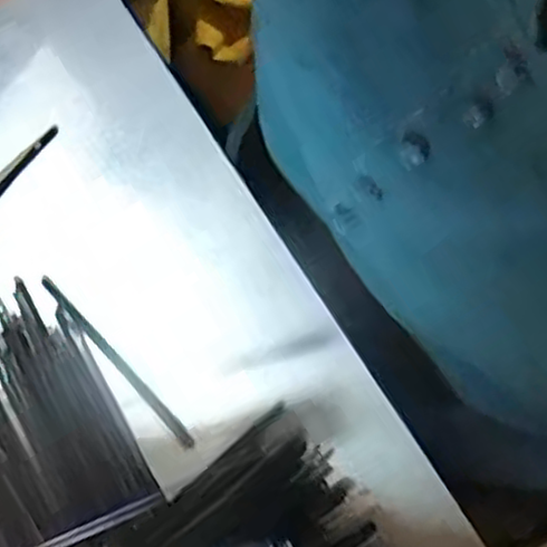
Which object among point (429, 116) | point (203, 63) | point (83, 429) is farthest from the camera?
point (203, 63)

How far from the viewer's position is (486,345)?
29.1 centimetres

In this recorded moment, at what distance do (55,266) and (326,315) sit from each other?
0.408 feet

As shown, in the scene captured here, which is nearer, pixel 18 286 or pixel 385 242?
pixel 385 242

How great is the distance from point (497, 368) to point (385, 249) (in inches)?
2.43

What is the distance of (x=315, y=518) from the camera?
12.63 inches

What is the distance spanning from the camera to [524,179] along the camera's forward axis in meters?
0.238

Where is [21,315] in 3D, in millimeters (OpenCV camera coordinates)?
(-112, 19, 336)

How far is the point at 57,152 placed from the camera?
0.356 m

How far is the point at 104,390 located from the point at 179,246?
0.236ft

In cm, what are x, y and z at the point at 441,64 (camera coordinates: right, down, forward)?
(5.5, -6.8, 24.9)

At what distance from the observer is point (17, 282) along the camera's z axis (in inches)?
13.32

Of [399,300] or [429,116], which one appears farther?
[399,300]

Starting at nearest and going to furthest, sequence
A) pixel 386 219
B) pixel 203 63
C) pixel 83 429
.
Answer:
1. pixel 386 219
2. pixel 83 429
3. pixel 203 63

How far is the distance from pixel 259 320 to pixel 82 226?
0.092m

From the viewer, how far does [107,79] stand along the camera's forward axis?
36.7 centimetres

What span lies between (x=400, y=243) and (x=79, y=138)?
6.42 inches

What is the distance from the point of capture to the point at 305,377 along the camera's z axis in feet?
1.102

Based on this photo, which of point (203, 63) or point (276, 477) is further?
point (203, 63)

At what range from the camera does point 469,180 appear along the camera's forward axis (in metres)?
0.253

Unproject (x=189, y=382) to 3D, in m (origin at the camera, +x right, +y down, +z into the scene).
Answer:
(-0.037, 0.047, 0.336)

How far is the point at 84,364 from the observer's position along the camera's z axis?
0.334 meters

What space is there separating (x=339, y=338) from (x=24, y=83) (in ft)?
0.641
